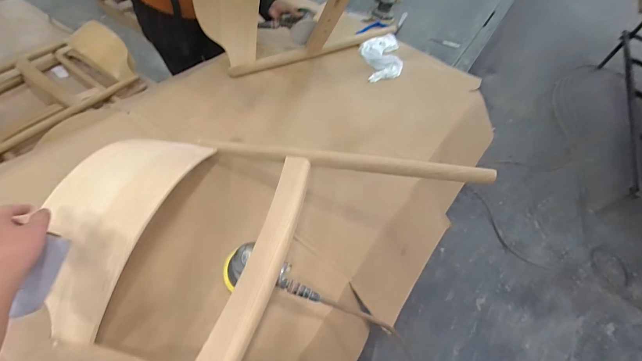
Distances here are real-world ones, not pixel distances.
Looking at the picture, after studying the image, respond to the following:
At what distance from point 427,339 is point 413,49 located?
3.934 ft

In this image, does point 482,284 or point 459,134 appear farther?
point 482,284

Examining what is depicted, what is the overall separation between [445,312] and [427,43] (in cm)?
117.1

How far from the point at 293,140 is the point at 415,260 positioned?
0.474 metres

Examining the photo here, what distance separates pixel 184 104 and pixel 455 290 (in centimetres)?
137.8

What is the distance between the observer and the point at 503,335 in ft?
4.471

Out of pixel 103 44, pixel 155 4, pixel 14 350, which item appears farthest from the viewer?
pixel 103 44

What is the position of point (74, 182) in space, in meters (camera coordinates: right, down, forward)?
(-0.455, 0.004, 0.576)

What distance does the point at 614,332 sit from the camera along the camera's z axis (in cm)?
140.3

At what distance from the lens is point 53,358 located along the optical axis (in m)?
0.529

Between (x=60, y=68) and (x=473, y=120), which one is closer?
(x=473, y=120)

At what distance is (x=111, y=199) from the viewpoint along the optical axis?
1.836 feet

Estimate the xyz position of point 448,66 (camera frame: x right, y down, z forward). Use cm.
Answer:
(49.8, -44.7, 121.9)

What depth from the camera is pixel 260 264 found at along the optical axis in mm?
551

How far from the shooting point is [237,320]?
496 millimetres

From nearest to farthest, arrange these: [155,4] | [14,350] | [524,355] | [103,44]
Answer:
[14,350]
[155,4]
[524,355]
[103,44]

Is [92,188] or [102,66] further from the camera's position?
[102,66]

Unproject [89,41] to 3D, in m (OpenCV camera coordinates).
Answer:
(-1.145, -0.688, 1.542)

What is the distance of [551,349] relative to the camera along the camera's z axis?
135.4 centimetres

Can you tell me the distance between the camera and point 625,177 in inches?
78.13

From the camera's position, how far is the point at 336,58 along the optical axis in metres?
1.158

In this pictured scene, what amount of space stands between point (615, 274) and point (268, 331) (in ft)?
6.340

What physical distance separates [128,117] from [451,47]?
1.244 metres
